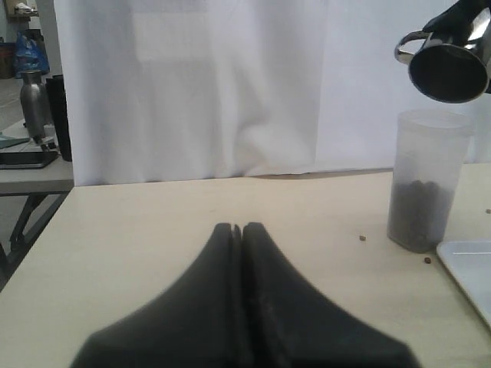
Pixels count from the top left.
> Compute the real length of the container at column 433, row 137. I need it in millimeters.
184 millimeters.
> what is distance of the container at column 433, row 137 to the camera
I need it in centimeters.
44.4 centimeters.
